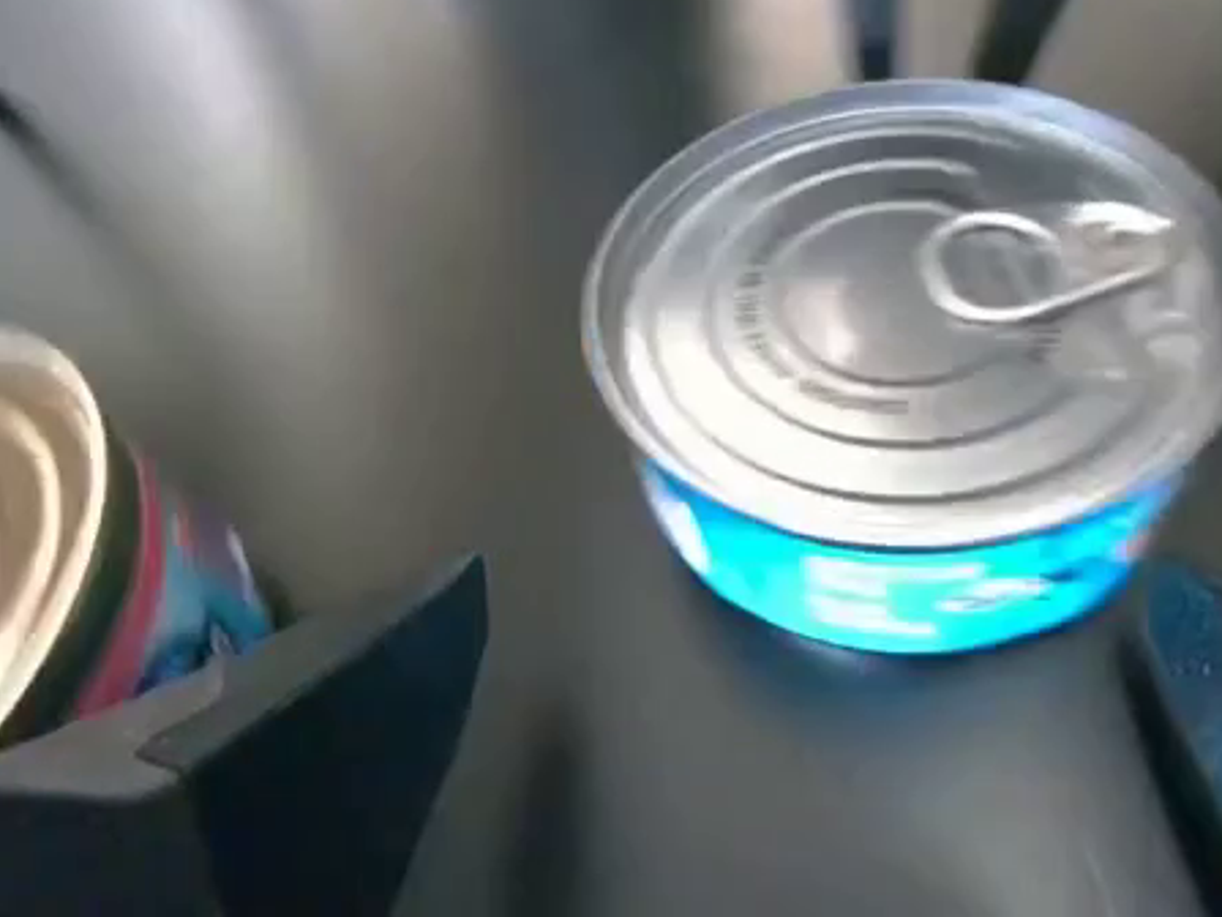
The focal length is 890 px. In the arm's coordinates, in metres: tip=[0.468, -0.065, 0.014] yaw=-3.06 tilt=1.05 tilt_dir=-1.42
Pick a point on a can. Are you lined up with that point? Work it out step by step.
Can: pixel (58, 588)
Going straight down, the gripper lands at: (823, 587)
Offset right in the picture ≈ -0.075 m
Offset up in the picture ≈ -0.012 m
Picture right, in the arm's axes = (cos(yaw), sin(yaw)) = (cos(-3.06), sin(-3.06)) = (-0.997, -0.082)
Picture up, in the arm's axes = (-sin(yaw), cos(yaw)) = (0.082, -0.997)
Move = offset right * picture right + offset up * picture up = -0.075 * (-0.997, -0.082) + (-0.012) * (0.082, -0.997) = (0.074, 0.018) m
Goal = tip + move = (0.468, -0.065) + (0.074, 0.018) = (0.542, -0.047) m
Distance to move = sqrt(0.074^2 + 0.018^2) = 0.076 m
Lined up (within 0.02 m)? 0.076 >= 0.02, so no
